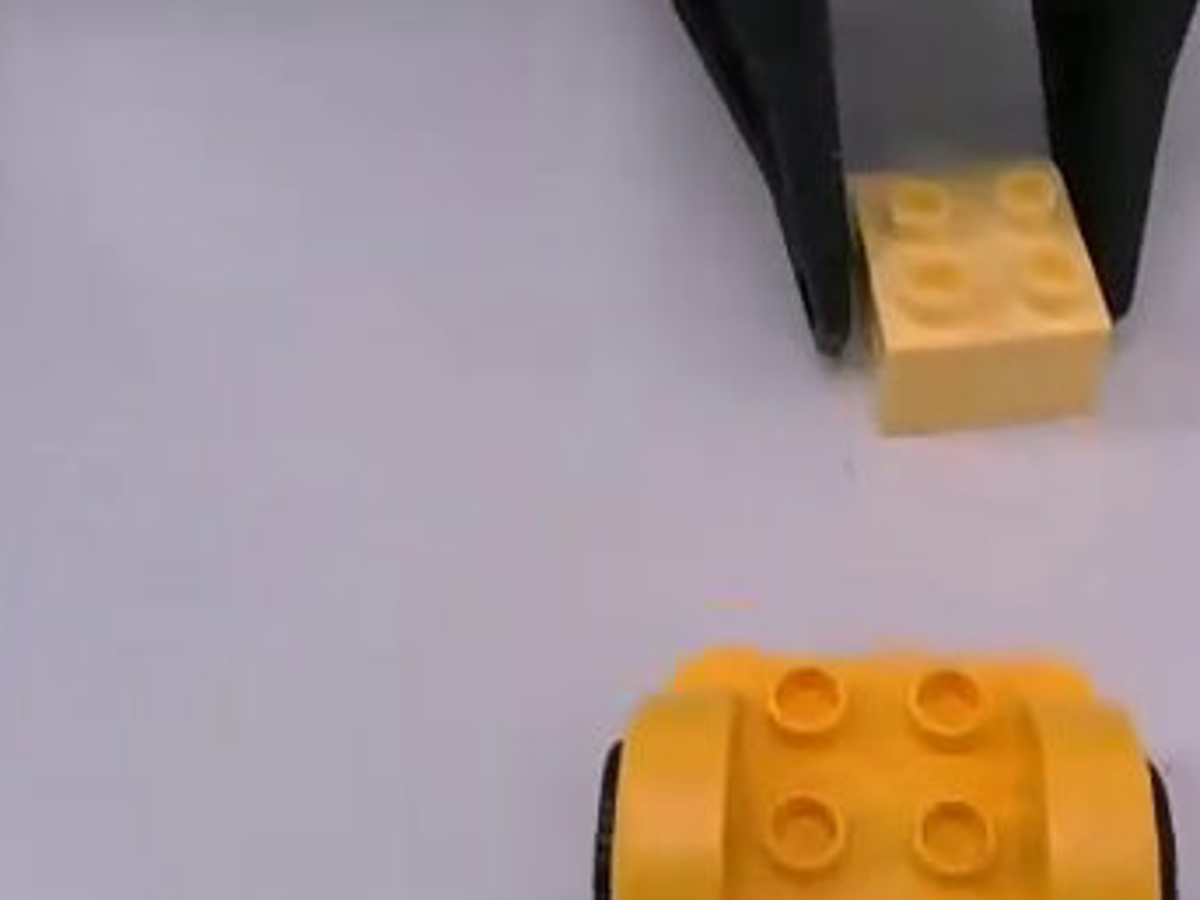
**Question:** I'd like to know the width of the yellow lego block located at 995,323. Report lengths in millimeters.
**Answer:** 31 millimeters

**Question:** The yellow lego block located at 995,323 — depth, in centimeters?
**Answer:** 19.1 centimeters

